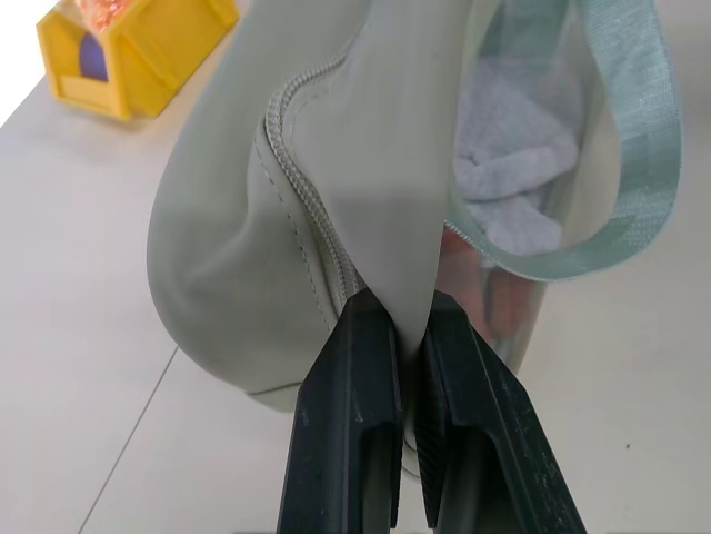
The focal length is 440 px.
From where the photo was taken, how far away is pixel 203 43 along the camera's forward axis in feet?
1.313

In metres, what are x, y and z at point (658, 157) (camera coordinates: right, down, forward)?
(0.117, -0.044, 0.168)

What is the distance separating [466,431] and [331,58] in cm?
8.1

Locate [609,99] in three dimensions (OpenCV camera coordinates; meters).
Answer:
(0.107, -0.072, 0.184)

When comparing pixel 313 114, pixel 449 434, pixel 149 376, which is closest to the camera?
pixel 449 434

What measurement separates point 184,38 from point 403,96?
386 mm

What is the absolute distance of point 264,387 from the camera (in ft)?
0.436

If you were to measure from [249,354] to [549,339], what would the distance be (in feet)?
0.436

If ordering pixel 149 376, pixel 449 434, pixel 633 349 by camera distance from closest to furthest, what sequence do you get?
pixel 449 434 < pixel 633 349 < pixel 149 376

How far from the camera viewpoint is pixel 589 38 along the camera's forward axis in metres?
0.181

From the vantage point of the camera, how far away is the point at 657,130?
0.168 m

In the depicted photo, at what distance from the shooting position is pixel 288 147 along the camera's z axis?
86 millimetres

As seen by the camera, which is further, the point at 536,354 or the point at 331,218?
the point at 536,354

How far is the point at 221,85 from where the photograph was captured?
0.364 ft

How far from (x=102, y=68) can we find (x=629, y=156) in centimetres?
41.2

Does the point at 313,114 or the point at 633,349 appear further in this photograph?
the point at 633,349

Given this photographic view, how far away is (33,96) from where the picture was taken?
48.5 cm

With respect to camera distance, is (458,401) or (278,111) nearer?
(458,401)

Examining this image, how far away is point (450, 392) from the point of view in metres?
0.063

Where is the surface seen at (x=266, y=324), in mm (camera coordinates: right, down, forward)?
(-22, 14, 109)

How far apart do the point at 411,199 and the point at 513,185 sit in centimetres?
14.5

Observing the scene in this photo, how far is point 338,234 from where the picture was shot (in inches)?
3.21

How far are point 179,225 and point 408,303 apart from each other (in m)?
0.056
